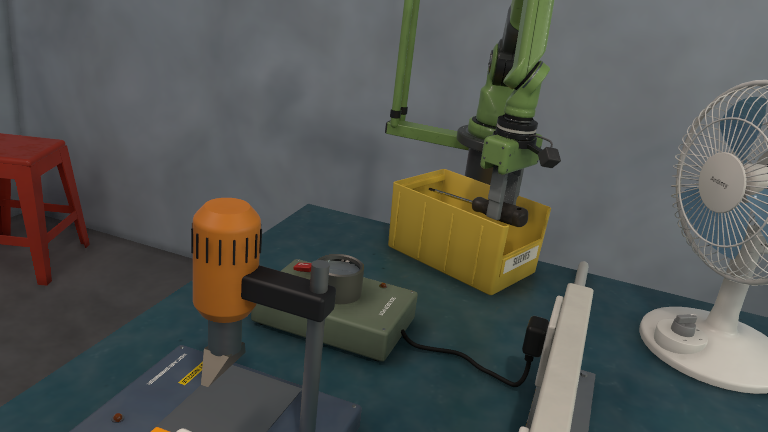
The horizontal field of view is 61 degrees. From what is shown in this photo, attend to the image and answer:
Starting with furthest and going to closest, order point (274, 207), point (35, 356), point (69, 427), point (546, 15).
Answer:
point (274, 207) > point (35, 356) > point (546, 15) > point (69, 427)

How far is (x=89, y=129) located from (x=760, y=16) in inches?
94.42

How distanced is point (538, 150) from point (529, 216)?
175 mm

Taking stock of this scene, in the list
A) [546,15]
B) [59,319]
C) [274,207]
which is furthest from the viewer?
[274,207]

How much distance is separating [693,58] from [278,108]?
52.70 inches

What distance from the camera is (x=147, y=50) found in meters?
2.447

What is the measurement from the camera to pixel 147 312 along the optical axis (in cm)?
90.5

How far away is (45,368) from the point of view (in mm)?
1948

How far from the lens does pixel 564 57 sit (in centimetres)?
193.3

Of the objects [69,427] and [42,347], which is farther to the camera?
[42,347]

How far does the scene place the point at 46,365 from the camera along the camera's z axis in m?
1.961

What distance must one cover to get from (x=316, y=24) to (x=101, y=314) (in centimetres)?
123.0

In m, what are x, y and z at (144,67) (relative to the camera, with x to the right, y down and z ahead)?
(-0.907, -0.563, 2.476)

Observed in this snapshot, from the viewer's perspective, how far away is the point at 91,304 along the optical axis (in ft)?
7.530

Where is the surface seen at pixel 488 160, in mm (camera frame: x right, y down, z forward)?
(164, -87, 1023)

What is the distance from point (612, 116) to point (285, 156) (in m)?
1.130

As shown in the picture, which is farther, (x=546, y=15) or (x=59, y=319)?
(x=59, y=319)

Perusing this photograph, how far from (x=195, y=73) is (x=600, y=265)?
1.577 meters

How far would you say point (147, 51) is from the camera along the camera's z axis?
2.448 m

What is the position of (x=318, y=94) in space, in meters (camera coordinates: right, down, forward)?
(-0.226, -0.419, 2.255)

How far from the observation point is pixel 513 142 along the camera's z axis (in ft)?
3.305

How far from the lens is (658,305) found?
1.093 metres

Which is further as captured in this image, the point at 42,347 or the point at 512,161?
the point at 42,347
